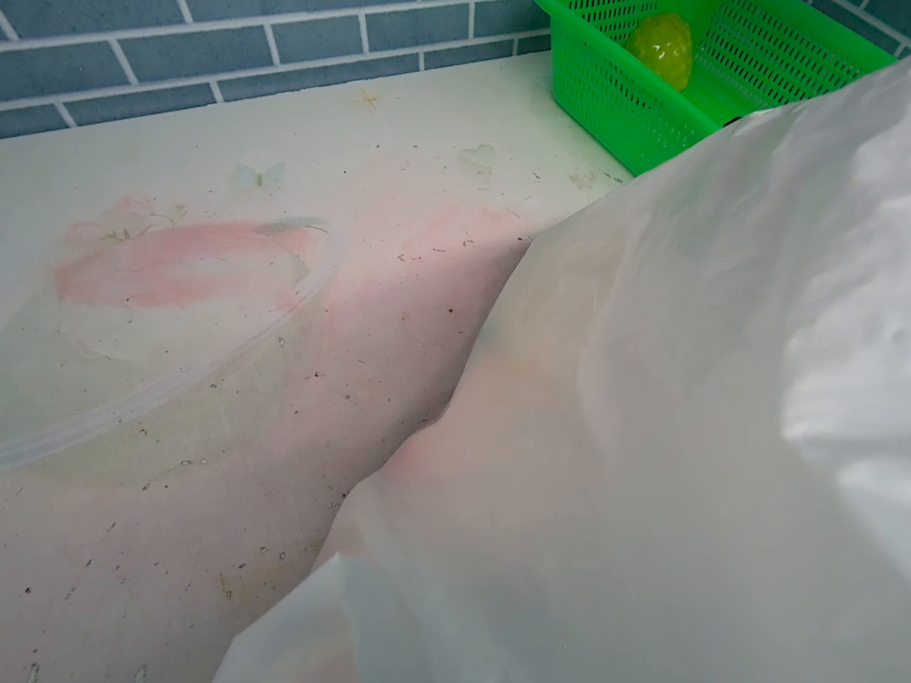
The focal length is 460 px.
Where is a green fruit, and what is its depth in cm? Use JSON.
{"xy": [658, 44], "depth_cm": 46.7}
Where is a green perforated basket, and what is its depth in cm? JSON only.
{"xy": [772, 52], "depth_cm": 49.6}
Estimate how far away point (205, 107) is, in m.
0.429
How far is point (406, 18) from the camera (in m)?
0.489
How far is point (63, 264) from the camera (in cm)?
32.7
